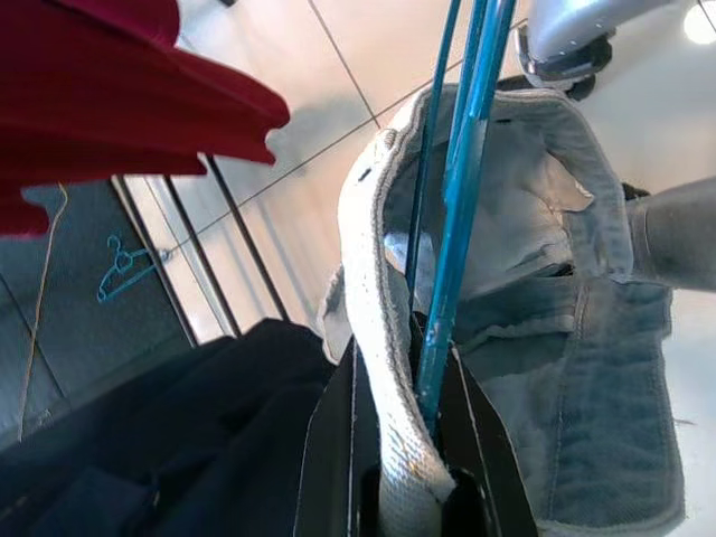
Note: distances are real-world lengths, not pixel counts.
> How far are pixel column 431, row 405 and pixel column 380, row 368 from each other?
1.0 cm
> Can you tell how far pixel column 150, row 295 is from the camera?
106.4 cm
> Which one is more distant from the lens: pixel column 113, row 37 or pixel column 380, row 368?
pixel column 113, row 37
> What is the distance between the camera and pixel column 431, row 405?
6.8 cm
